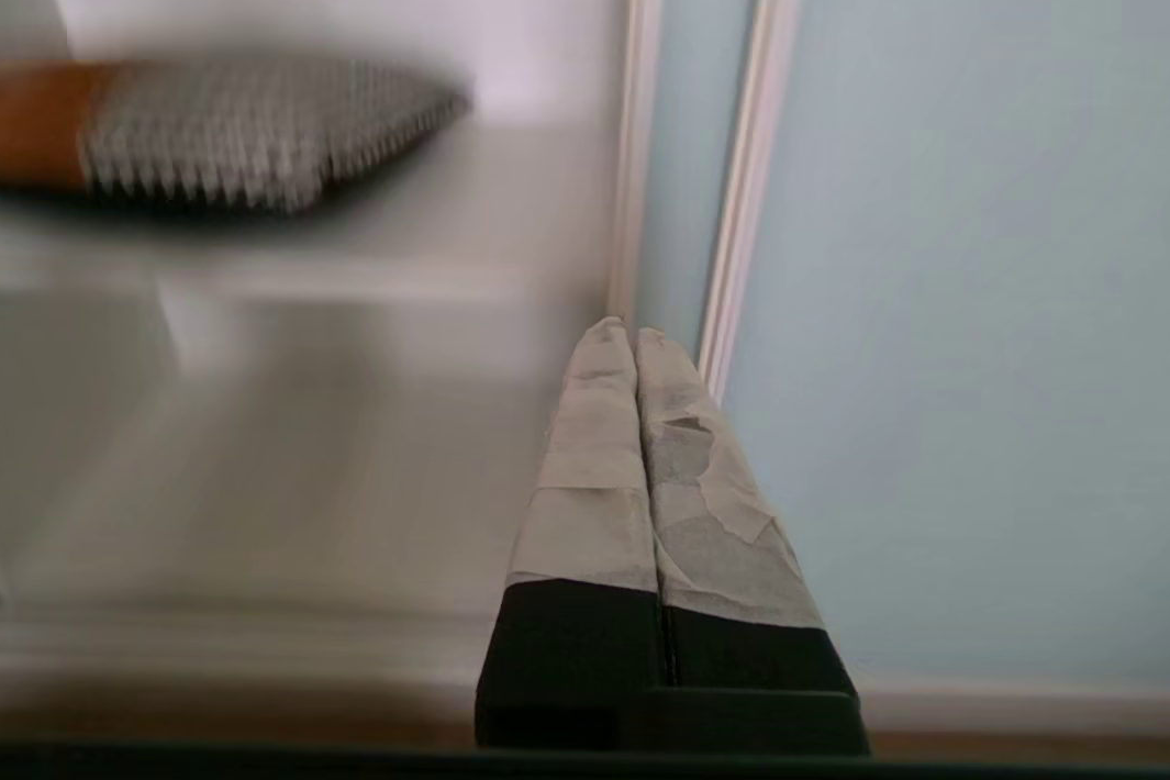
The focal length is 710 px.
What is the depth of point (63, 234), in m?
0.638
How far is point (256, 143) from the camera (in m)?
0.555
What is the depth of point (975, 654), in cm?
71.2
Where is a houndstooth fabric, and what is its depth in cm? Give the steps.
Location: (238, 133)
Edge pixels: (81, 134), (426, 134)
Apparent size = 426 - 81 = 345 px
Actual size ~ 29.9 cm
Distance = focal length * actual size / apparent size = 710 * 29.9 / 345 = 61.5 cm
